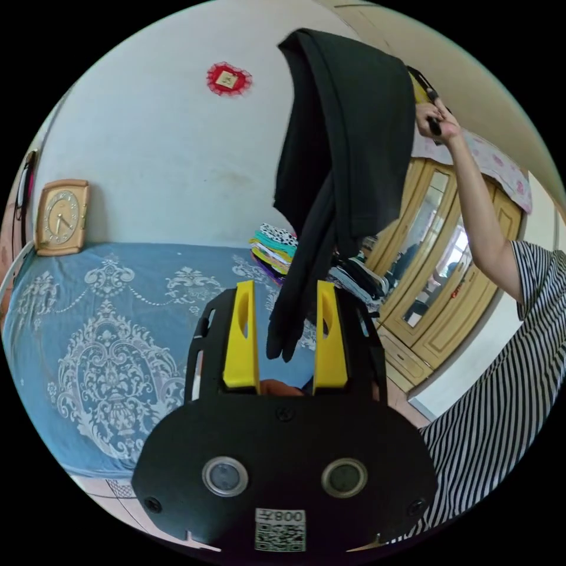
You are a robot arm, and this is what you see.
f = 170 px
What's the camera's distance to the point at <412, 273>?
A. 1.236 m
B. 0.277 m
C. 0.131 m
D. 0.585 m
A
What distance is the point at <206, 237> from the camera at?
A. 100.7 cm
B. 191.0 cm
A
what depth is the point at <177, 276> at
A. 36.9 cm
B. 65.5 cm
B
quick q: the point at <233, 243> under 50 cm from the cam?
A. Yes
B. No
B
